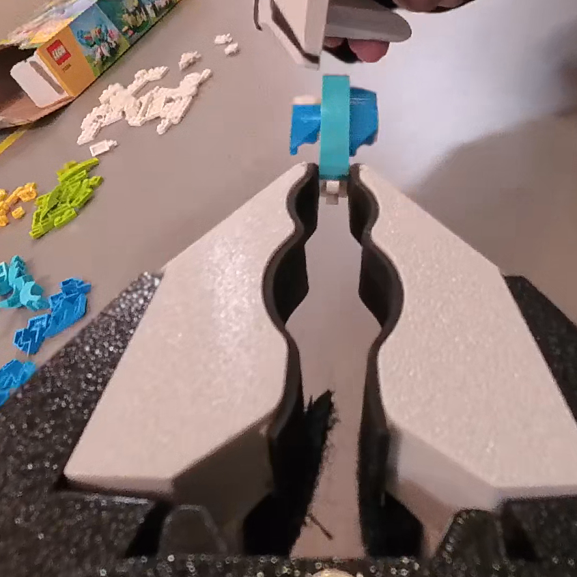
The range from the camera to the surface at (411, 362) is 3 inches.
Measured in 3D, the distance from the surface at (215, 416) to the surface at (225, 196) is 10 inches.
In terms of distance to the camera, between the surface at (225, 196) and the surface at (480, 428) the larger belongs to the surface at (225, 196).
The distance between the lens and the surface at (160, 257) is 12 inches.
